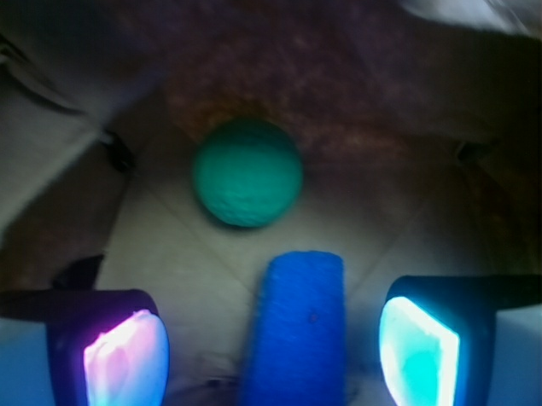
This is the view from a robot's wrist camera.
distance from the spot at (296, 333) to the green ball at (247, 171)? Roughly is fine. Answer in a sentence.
It comes to 50 millimetres.

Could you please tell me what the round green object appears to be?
It appears to be a green ball.

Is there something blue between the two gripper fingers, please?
Yes, there is a long blue object between the gripper fingers.

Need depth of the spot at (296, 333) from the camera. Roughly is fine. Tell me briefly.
About 77 millimetres from the camera.

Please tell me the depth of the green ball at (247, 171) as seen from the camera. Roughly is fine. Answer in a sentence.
It's about 91 millimetres away.

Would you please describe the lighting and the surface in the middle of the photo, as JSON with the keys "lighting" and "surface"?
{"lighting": "dim", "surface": "greyish-beige, with thin lines across it"}

